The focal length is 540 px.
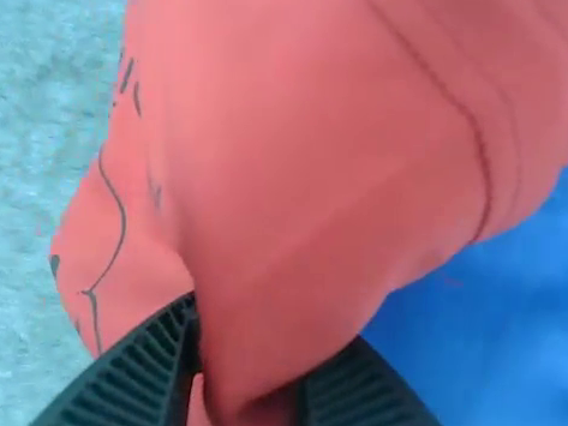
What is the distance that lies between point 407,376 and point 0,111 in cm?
21.6

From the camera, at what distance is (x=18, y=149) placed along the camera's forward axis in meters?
0.257

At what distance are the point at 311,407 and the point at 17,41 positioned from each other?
233mm

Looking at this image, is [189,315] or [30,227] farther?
[30,227]

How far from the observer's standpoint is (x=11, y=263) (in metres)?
0.262

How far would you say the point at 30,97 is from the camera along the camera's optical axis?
25.5cm

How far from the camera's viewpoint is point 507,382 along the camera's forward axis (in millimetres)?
201

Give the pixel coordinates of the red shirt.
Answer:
(344, 108)

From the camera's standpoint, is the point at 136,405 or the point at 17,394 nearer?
the point at 136,405

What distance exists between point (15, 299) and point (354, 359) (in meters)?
0.216

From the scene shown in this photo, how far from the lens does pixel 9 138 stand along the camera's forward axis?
25.6 centimetres

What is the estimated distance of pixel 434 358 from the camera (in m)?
0.208

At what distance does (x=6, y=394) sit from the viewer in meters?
0.269

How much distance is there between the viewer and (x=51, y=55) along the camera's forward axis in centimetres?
25.3

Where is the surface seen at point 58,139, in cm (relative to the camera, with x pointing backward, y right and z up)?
(-25.7, -10.7, 3.5)

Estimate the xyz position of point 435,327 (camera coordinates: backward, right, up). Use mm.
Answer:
(-209, 58, -44)

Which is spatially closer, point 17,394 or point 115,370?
point 115,370

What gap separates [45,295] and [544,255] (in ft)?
0.734
